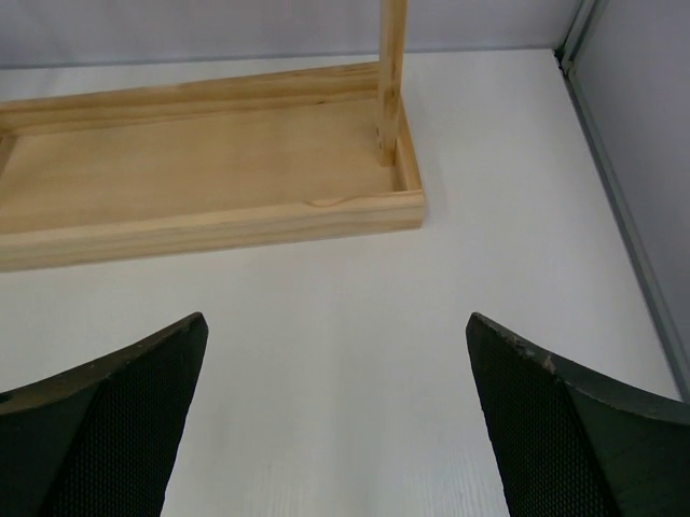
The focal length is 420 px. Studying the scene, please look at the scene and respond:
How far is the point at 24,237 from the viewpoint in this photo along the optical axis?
442 millimetres

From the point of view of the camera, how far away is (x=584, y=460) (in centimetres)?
7.7

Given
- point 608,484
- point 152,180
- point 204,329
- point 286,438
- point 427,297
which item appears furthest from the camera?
point 152,180

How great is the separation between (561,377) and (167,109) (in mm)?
612

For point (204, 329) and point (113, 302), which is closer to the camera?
point (204, 329)

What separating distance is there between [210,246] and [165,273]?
59mm

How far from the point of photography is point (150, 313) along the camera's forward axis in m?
0.447

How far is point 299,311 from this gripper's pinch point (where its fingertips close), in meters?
0.297

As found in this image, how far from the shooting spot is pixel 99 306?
45.5 centimetres

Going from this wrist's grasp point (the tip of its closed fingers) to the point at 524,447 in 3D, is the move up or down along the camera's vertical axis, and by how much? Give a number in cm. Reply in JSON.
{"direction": "down", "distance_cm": 2.6}

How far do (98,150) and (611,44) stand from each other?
701 mm

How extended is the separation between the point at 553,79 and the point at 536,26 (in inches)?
3.90

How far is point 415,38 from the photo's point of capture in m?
0.652

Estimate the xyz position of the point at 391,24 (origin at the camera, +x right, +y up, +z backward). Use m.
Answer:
(0.042, 0.212, -0.373)

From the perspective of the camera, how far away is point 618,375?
0.395 m

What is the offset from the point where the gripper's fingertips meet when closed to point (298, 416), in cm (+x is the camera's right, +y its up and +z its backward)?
(-3.9, -12.3, -24.0)

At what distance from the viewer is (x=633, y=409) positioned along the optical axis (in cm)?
7.1

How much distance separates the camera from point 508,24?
0.634 metres

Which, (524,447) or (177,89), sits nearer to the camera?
(524,447)

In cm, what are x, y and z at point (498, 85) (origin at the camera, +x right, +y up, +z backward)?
(22.2, 25.4, -60.4)

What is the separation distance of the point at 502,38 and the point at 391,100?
1.108ft

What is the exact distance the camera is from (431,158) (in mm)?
538

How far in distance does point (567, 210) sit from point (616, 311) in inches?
5.08

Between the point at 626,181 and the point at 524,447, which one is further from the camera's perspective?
the point at 626,181

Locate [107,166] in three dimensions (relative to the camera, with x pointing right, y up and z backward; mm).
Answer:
(-313, 126, -553)

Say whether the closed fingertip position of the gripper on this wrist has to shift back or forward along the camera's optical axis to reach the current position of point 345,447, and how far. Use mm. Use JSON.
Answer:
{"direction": "forward", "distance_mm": 225}

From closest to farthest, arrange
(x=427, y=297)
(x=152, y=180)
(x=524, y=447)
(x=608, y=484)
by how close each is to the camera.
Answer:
(x=608, y=484) → (x=524, y=447) → (x=427, y=297) → (x=152, y=180)
